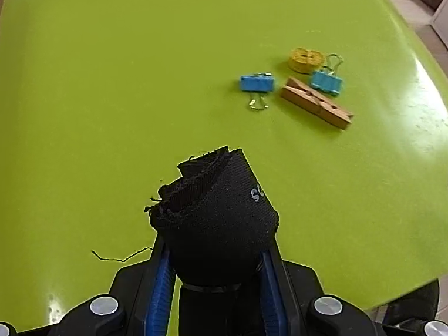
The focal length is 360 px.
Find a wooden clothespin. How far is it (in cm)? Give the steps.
Position in the image: (295, 92)
Edges: (285, 85), (349, 124)
Span in pixels = sqrt((349 - 285)^2 + (124 - 85)^2) = 75 px
Real span: about 5.9 cm
Distance = focal length * real span / span in pixels = 360 * 5.9 / 75 = 28.3 cm
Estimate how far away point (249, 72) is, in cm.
29.3
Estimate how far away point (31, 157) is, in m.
0.232
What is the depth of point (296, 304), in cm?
7.8
